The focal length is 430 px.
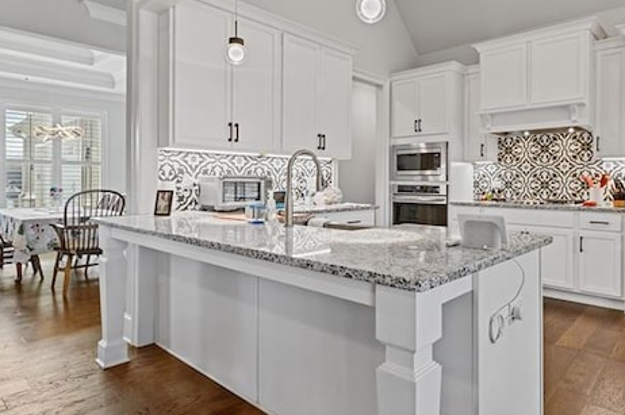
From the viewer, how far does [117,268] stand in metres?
2.84

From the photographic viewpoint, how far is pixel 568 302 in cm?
398

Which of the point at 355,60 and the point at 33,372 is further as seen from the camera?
the point at 355,60

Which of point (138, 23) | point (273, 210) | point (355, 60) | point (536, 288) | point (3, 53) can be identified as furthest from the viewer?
point (3, 53)

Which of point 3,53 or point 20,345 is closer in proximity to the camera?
point 20,345

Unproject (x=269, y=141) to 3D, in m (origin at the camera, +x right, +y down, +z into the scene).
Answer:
(-0.37, -0.60, 3.93)

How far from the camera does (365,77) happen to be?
5141 millimetres

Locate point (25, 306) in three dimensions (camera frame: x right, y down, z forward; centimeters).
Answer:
(-254, 87, 426)

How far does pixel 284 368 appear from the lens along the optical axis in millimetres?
2054

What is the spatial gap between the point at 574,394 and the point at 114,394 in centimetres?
248

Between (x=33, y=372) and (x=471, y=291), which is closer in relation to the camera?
(x=471, y=291)

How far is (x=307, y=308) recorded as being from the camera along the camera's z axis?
1.90 m

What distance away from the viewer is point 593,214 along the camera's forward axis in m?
3.70

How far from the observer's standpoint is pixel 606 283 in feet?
12.1

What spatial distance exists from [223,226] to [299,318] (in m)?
0.68

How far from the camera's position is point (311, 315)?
188cm

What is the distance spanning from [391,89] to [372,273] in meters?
4.66

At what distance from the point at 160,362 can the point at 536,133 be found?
13.8 feet

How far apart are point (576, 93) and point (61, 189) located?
7694 mm

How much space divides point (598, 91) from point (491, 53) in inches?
44.0

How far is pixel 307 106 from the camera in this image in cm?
427

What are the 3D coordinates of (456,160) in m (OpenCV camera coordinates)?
(1.69, -0.55, 4.89)

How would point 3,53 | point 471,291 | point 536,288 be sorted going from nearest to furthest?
point 471,291 < point 536,288 < point 3,53
